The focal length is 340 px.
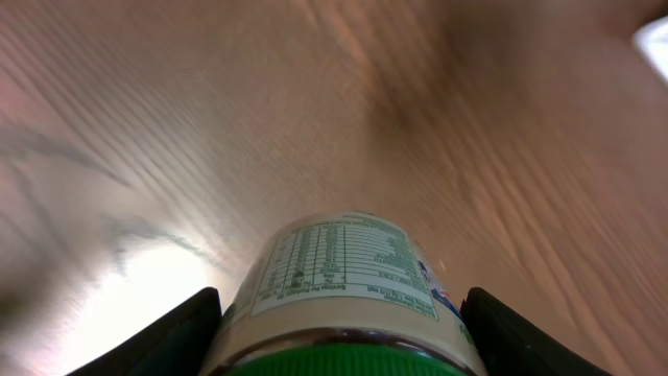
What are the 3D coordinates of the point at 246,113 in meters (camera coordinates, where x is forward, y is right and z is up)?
(0.253, -0.067, 0.056)

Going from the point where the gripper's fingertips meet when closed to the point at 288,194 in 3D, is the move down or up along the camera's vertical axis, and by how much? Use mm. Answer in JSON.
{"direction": "up", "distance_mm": 29}

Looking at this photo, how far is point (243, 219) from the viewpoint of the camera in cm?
26.8

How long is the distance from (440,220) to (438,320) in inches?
9.08

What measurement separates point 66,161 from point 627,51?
454 millimetres

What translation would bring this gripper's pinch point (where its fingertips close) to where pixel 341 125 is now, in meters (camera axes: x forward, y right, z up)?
(0.169, 0.005, 0.083)

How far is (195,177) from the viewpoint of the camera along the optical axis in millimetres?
257

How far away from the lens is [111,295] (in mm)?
264

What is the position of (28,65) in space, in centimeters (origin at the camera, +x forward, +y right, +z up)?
(22.9, -21.0, 8.4)

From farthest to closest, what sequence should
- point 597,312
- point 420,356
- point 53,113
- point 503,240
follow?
point 597,312 → point 503,240 → point 53,113 → point 420,356

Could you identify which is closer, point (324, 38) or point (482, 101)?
point (324, 38)

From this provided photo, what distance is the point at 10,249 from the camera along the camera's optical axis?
0.812 feet

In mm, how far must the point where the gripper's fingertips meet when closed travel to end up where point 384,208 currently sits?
191

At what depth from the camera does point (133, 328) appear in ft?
0.888

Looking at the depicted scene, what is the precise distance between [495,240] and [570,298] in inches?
4.06

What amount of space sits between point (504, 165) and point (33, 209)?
369mm

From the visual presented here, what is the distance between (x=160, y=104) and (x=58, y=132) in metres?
0.073

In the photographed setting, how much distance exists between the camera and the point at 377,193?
0.278 metres

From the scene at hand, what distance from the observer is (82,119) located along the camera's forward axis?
9.42 inches

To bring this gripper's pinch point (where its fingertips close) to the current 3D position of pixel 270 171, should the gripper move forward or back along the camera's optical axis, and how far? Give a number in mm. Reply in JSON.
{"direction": "forward", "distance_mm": 168}

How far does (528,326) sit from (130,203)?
0.268 metres

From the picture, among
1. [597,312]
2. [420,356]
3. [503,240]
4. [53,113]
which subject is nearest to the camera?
[420,356]

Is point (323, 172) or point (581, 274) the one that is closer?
point (323, 172)

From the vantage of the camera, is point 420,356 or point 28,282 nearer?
point 420,356

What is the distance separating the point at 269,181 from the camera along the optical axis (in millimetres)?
264

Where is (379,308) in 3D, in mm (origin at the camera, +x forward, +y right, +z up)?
(65, 8, -23)

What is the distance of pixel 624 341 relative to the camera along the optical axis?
33.7cm
